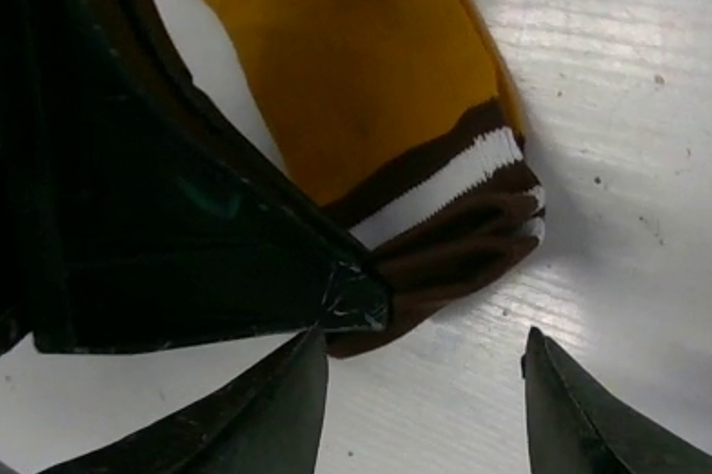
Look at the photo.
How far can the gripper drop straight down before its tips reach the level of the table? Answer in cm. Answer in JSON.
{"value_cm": 7.3}
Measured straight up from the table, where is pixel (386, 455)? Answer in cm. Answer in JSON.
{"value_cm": 0.0}
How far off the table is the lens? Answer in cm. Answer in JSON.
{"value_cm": 20.1}
